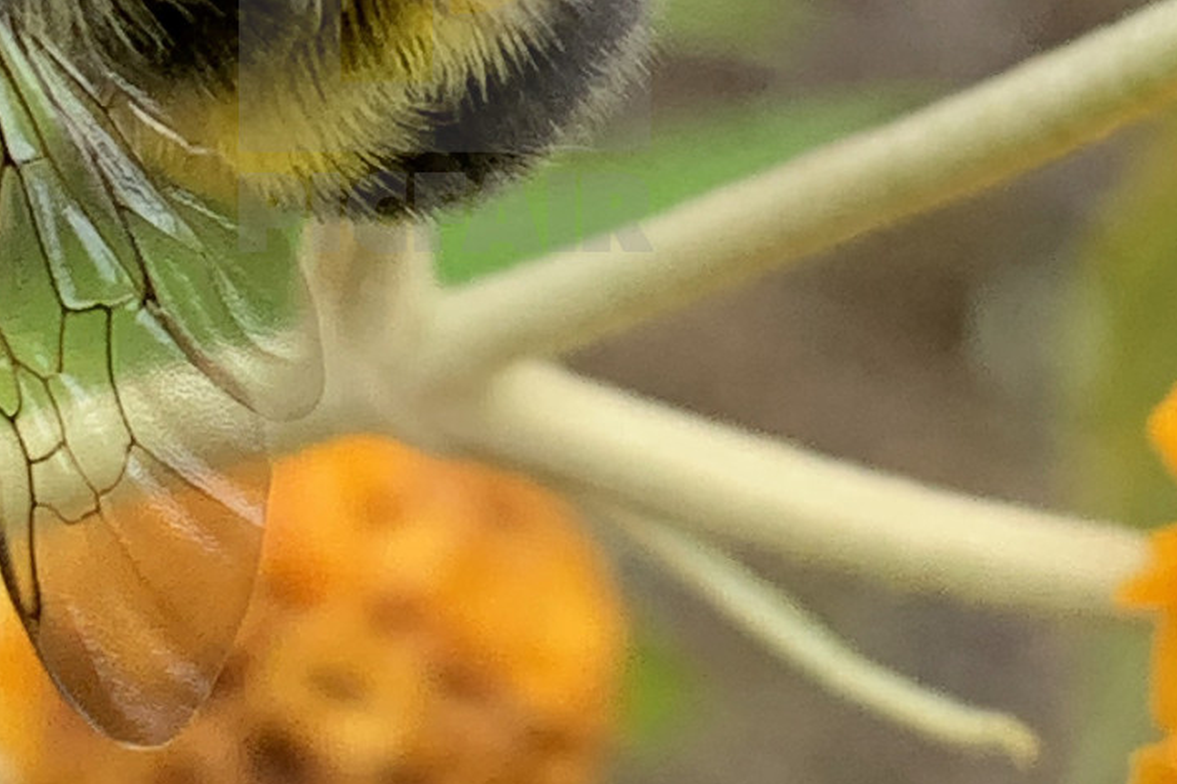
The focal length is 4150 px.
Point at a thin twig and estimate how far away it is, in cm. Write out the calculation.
Position in the image: (793, 494)
Edge pixels: (456, 410), (1119, 584)
Apparent size = sqrt((1119 - 456)^2 + (584 - 410)^2) = 685 px
Physical size: about 1.3 cm
Depth = focal length * physical size / apparent size = 4150 * 1.3 / 685 = 7.9 cm
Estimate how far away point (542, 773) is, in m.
0.11
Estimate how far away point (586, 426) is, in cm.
8.1
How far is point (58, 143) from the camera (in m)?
0.08
